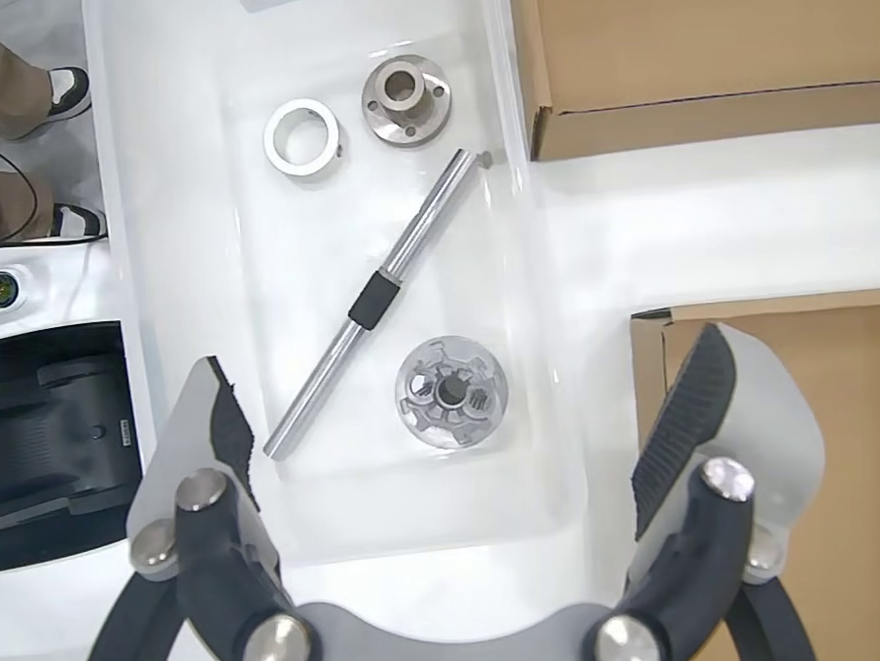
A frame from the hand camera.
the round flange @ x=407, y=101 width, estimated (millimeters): 58
